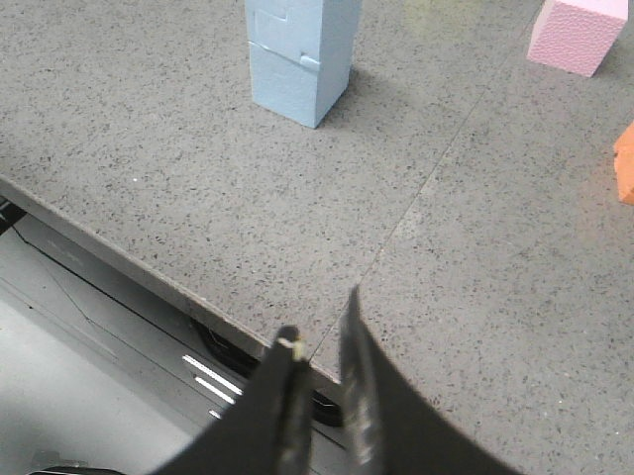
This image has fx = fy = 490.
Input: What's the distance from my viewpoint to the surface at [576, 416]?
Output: Looks like 0.279 metres.
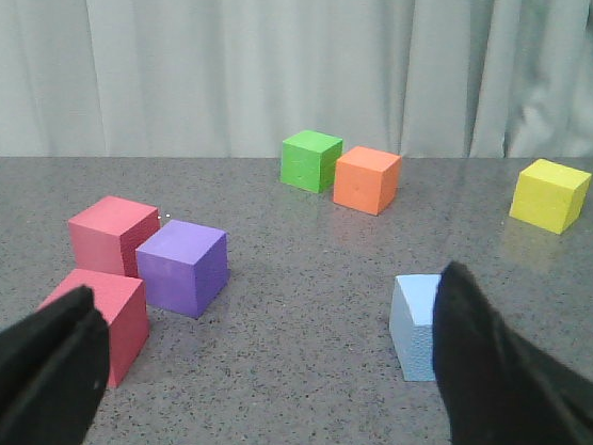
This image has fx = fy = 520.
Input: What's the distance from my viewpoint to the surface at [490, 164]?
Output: Looks like 0.793 metres.
